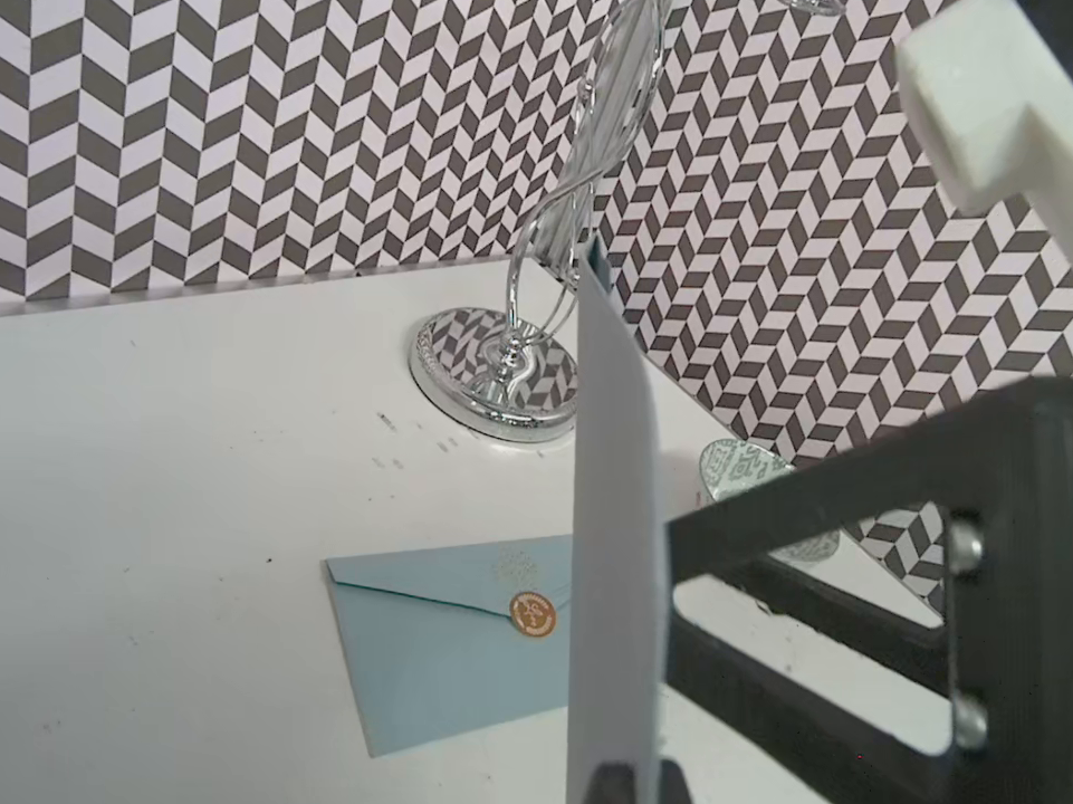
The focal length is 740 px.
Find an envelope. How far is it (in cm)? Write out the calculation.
Pixel: (456, 664)
Edges: (447, 547), (467, 730)
Size in pixels = sqrt((467 - 447)**2 + (730 - 547)**2) = 184 px
True size ~ 10.5 cm
Distance from the camera = focal length * true size / size in pixels = 740 * 10.5 / 184 = 42.2 cm
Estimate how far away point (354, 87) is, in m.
0.58
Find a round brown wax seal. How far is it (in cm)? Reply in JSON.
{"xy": [529, 609], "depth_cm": 45.8}
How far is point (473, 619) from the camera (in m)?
0.44
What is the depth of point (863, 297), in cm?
69.9
